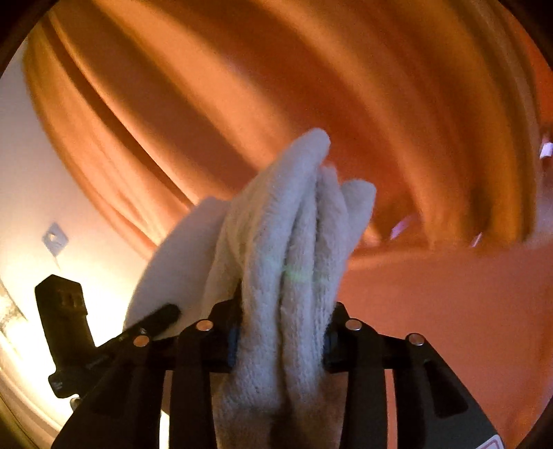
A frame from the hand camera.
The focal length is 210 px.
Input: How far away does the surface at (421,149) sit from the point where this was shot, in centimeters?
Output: 20.9 cm from the camera.
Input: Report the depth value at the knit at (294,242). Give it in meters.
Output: Somewhere near 0.087 m.
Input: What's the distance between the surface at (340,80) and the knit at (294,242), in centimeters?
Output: Estimated: 24.1 cm.
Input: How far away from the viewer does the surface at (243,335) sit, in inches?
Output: Close to 3.0 in.
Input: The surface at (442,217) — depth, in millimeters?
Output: About 248 mm.
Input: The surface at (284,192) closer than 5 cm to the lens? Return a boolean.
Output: false
